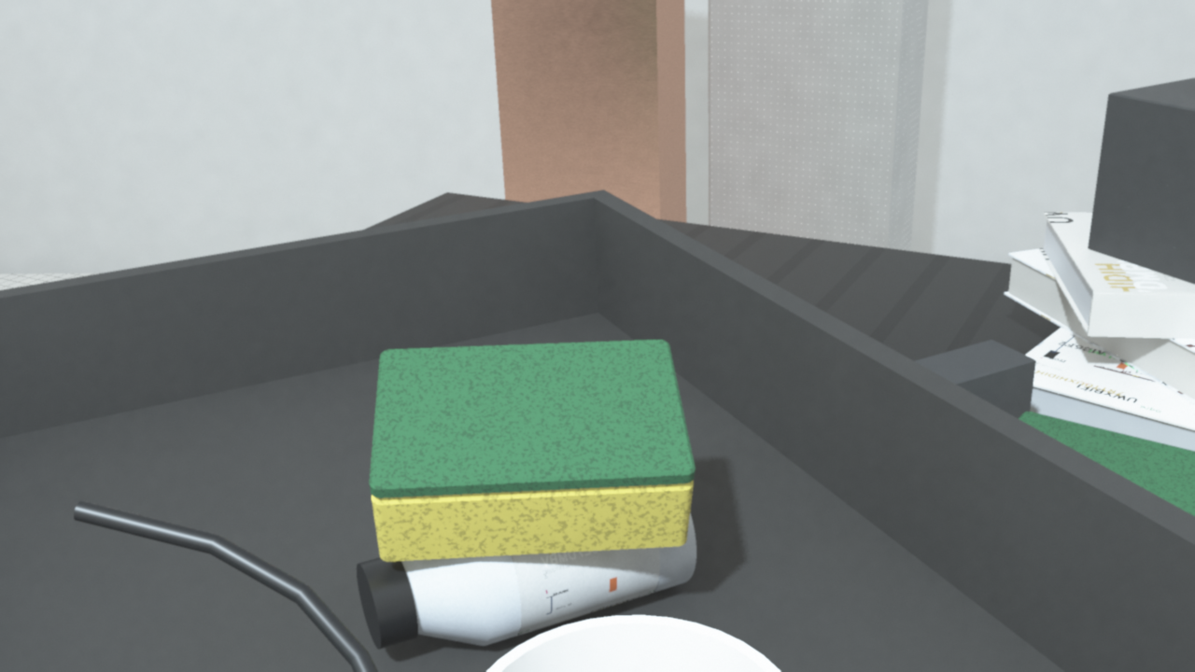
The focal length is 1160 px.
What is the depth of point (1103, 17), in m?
2.55
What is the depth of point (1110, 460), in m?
0.45
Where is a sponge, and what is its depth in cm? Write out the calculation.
Position in the image: (529, 450)
Edges: (372, 456), (688, 440)
Apparent size = sqrt((688 - 372)^2 + (456 - 440)^2) = 316 px
Physical size ≈ 10.2 cm
Depth = focal length * physical size / apparent size = 1160 * 10.2 / 316 = 37.4 cm
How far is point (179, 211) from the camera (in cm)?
289.9
